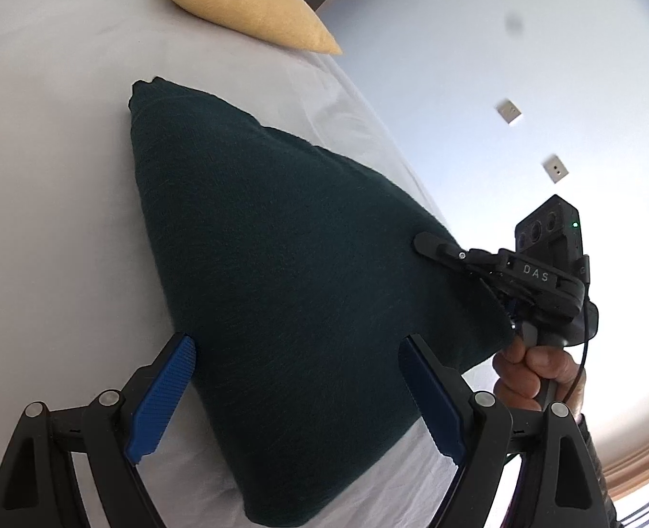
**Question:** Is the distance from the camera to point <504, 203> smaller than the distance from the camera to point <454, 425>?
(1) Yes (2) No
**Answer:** 2

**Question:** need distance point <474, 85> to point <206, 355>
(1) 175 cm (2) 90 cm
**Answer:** 1

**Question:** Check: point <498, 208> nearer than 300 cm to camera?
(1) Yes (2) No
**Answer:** 1

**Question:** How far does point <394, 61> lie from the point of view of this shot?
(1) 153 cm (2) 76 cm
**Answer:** 1

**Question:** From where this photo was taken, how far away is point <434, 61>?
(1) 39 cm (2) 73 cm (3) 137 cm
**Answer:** 3

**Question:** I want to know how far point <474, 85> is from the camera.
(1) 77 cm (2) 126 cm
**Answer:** 2

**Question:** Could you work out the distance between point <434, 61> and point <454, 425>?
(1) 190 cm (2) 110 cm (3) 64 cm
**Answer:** 1

